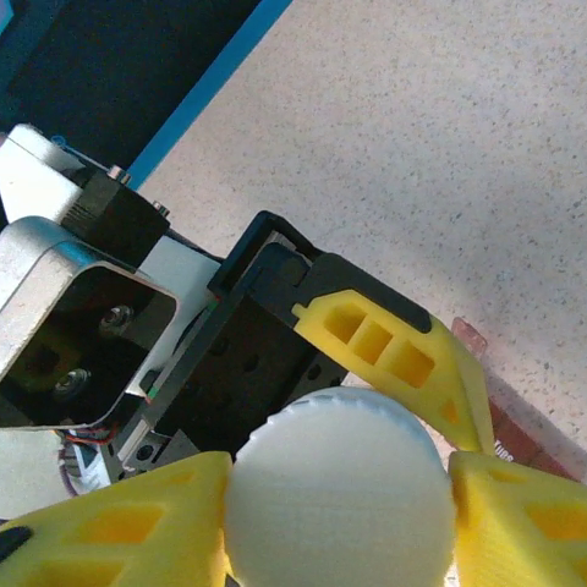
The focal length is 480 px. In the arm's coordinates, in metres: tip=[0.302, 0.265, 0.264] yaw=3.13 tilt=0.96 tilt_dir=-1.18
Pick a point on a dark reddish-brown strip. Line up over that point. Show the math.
Dark reddish-brown strip: pixel (520, 444)
Spot straight below the gripper: (340, 476)
Error right in the picture ~ -0.003 m
Error up in the picture ~ 0.025 m
Picture right, in the arm's axes = (cos(yaw), sin(yaw)) = (cos(3.13), sin(3.13)) = (-1.000, 0.012)
Picture up, in the arm's axes = (-sin(yaw), cos(yaw)) = (-0.012, -1.000)
Move = error right * picture right + error up * picture up = -0.003 * (-1.000, 0.012) + 0.025 * (-0.012, -1.000) = (0.003, -0.025) m
Goal = tip + move = (0.302, 0.265) + (0.003, -0.025) = (0.305, 0.240) m
Distance to move = sqrt(0.003**2 + (-0.025)**2) = 0.025 m
Already lined up (within 0.02 m)? 0.025 >= 0.02, so no
